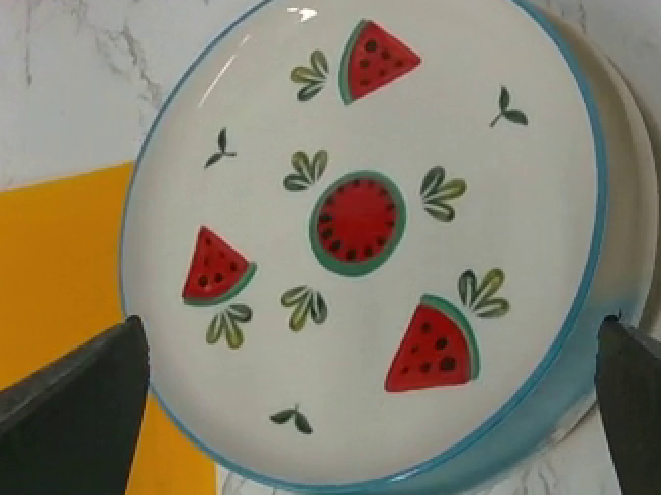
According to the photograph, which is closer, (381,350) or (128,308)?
(381,350)

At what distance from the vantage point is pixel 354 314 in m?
0.294

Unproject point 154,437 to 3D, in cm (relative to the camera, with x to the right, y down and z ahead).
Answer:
(-8.4, 9.1, 38.5)

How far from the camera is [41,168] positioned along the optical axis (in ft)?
1.500

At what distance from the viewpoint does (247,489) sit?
0.358 meters

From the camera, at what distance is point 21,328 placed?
16.94 inches

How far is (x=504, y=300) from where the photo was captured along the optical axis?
26.1 cm

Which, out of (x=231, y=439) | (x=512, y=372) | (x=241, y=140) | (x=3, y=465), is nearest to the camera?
(x=3, y=465)

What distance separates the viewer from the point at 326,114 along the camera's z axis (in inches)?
12.98

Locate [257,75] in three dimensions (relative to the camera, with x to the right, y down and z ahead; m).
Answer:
(-0.032, -0.076, 0.350)

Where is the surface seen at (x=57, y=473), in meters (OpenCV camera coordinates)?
(-0.037, 0.031, 0.111)

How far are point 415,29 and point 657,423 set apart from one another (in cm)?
23.0

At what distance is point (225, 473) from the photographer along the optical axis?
36.5cm

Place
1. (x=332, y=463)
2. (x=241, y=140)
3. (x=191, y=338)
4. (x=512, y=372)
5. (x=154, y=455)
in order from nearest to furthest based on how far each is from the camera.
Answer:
(x=512, y=372) → (x=332, y=463) → (x=191, y=338) → (x=241, y=140) → (x=154, y=455)

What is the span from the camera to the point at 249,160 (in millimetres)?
346

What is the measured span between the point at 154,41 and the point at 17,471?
371 mm

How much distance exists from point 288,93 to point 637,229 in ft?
0.523

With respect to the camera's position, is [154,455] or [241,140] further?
[154,455]

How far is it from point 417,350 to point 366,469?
0.044 metres

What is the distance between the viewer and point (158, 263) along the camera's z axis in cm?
34.6

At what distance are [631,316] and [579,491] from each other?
77 millimetres

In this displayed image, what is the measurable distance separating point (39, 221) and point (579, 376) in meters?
0.310

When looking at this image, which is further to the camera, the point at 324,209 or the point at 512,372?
the point at 324,209
